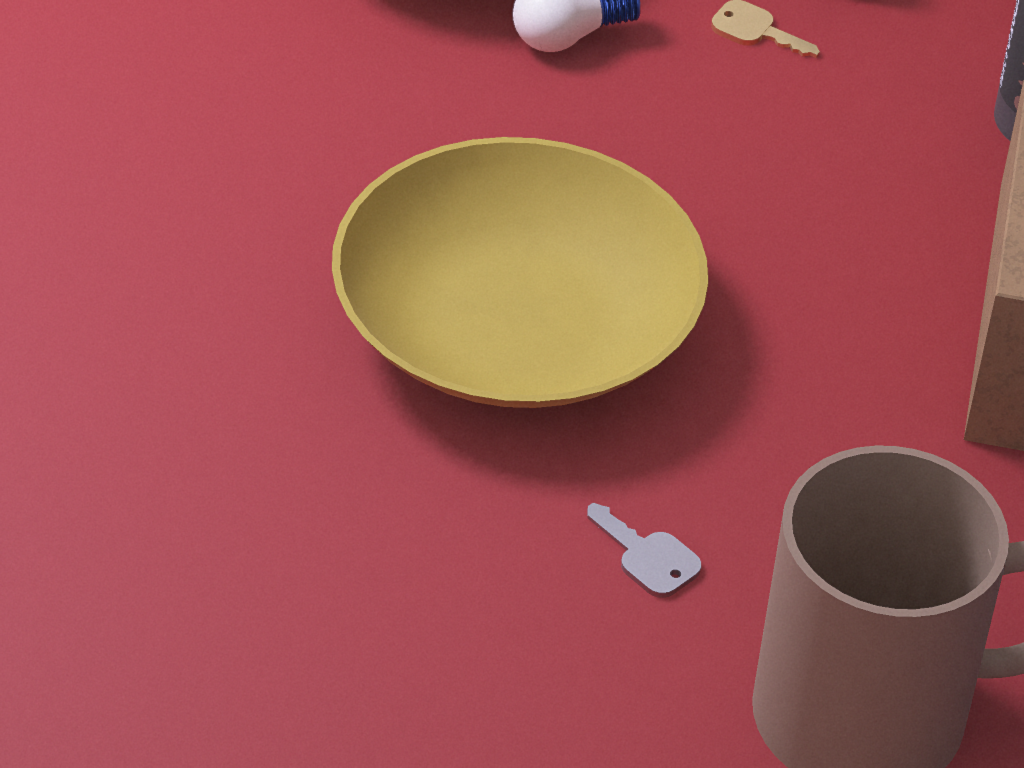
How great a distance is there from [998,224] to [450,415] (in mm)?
224

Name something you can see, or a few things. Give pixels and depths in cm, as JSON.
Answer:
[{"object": "key", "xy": [649, 555], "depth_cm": 117.1}]

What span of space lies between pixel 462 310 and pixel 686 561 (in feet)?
0.47

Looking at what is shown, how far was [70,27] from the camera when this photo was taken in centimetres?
135.4

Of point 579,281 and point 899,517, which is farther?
point 579,281

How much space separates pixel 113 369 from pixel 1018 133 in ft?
1.13

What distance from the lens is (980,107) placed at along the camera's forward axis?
4.424 ft

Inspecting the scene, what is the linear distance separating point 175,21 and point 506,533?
0.30 metres

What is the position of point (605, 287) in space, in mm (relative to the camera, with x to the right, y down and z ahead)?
(35, -36, 1260)

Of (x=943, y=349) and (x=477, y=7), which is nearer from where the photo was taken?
(x=943, y=349)

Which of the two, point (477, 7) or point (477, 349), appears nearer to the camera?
point (477, 349)

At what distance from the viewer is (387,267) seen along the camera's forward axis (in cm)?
125.0

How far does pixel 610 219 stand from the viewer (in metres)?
1.27

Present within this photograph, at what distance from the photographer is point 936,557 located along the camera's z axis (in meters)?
1.11

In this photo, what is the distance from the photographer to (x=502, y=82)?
134.4cm

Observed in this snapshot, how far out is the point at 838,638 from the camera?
1055 mm

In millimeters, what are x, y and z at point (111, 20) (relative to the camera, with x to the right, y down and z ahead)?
(-163, -148, 1358)

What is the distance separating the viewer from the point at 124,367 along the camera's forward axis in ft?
4.02
